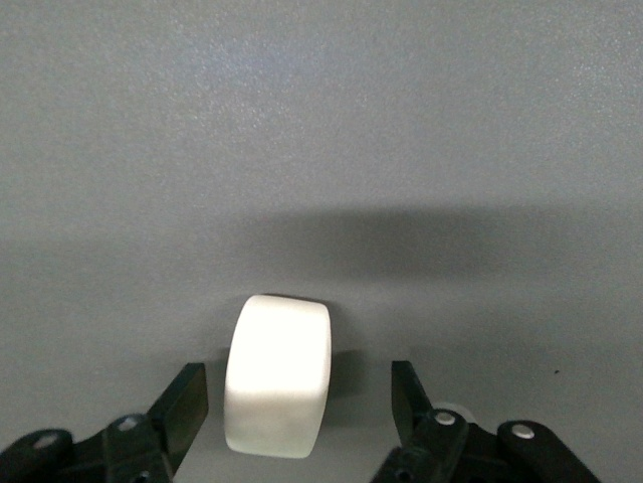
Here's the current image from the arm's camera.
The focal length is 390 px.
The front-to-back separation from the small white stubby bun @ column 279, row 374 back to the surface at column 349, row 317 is 35 mm.
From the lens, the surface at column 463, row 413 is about 178 mm away.
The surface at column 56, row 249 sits 164 mm from the camera.
